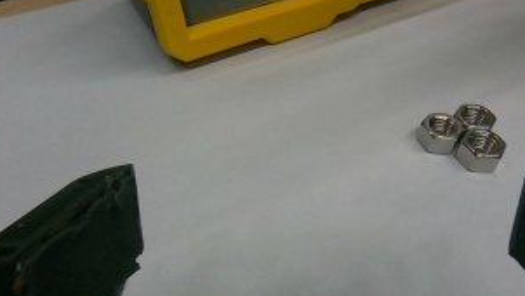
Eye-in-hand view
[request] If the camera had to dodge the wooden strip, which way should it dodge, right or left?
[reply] Right.
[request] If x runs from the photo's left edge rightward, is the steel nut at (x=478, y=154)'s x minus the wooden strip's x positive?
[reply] Yes.
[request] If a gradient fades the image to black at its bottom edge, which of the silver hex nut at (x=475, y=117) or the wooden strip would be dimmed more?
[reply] The silver hex nut.
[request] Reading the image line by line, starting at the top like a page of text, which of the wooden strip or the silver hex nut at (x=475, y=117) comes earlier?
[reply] The wooden strip.
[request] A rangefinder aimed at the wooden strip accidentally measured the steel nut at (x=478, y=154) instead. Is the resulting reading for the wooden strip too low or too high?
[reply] Too low.
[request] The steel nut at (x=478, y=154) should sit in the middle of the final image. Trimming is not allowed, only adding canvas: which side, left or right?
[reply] Right.
